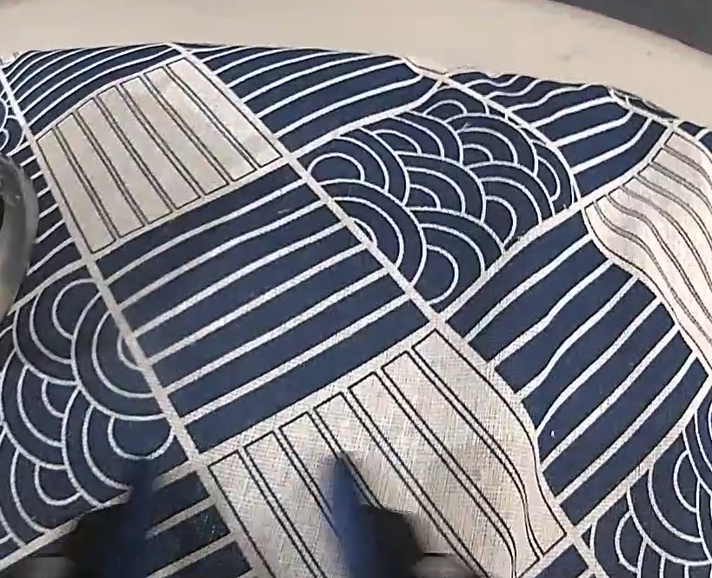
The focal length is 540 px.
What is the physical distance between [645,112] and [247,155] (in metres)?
0.17

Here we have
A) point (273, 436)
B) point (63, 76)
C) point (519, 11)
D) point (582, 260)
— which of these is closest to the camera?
point (273, 436)

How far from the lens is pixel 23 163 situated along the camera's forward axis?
0.566 feet

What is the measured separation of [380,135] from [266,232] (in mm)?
57

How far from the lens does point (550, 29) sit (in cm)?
23.3

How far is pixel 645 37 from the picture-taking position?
9.13 inches

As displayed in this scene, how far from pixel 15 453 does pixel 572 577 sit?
154 mm

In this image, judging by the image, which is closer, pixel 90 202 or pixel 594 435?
pixel 594 435

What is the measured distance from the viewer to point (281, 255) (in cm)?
15.7

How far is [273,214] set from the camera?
0.16 m

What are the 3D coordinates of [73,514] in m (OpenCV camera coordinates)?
(-0.071, 0.058, 0.114)

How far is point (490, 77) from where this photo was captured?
0.671 feet

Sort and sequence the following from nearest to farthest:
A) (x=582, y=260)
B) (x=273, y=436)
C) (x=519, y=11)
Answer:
(x=273, y=436) → (x=582, y=260) → (x=519, y=11)

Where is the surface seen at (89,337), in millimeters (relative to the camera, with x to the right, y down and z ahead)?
(-76, 13, 140)

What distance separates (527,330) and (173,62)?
0.558 feet

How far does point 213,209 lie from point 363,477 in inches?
3.70

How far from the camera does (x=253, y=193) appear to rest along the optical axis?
0.17 m

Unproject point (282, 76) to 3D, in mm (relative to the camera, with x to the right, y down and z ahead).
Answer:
(-25, -83, 197)

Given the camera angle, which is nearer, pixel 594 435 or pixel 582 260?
pixel 594 435

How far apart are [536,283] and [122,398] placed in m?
0.12

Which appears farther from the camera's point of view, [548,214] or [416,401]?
[548,214]

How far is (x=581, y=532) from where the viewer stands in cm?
12.2

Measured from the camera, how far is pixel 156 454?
0.410 ft
